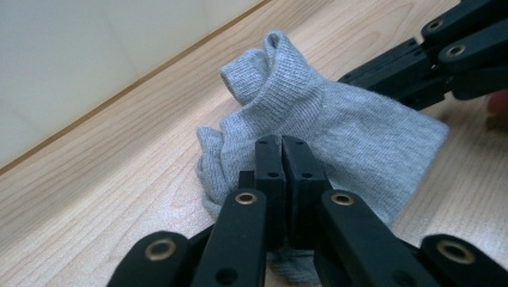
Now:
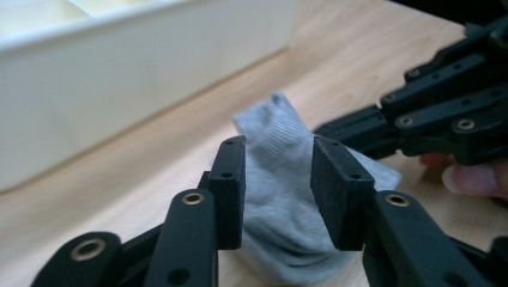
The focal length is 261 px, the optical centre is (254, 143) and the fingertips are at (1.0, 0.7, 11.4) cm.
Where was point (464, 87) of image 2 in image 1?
out of view
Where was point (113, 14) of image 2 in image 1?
out of view
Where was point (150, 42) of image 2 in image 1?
out of view
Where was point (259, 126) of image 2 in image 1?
[257, 77]
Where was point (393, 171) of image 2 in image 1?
[439, 126]
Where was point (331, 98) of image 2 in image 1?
[351, 39]
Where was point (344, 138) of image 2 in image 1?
[370, 85]
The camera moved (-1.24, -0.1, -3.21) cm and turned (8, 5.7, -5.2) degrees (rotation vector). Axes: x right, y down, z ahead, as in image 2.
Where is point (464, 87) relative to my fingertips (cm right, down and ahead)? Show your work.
In image 1: out of view, so can't triangulate
Depth by eye ≈ 12.6 cm
Right of the camera ≈ 10.3 cm
Down from the camera ≈ -2.7 cm
From the fingertips = (right, down, depth) - fingertips = (10.3, -2.7, 12.6) - (1.0, 0.7, 11.4) = (9.3, -3.4, 1.2) cm
If I closed now, would that point be between the fingertips? no
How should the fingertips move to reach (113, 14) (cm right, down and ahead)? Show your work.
In image 1: out of view, so can't triangulate
Depth by eye ≈ 12.5 cm
Right of the camera = (x - centre x) * depth / focal length = (113 - 254) * 12.5 / 261 = -6.8 cm
Down from the camera = (y - centre y) * depth / focal length = (14 - 143) * 12.5 / 261 = -6.2 cm
From the fingertips = (right, down, depth) - fingertips = (-6.8, -6.2, 12.5) - (1.0, 0.7, 11.4) = (-7.8, -6.9, 1.1) cm
If I closed now, would that point be between the fingertips? no
